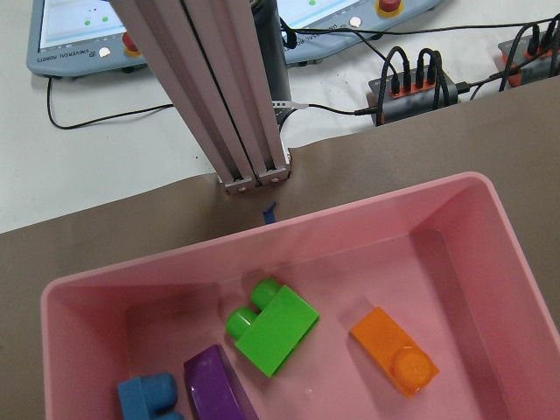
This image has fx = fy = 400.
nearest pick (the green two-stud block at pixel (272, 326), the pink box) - The pink box
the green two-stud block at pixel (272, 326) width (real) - 2.6 inches
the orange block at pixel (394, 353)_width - 1.3 inches
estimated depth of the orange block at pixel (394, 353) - 12.1 inches
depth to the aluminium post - 11.3 inches
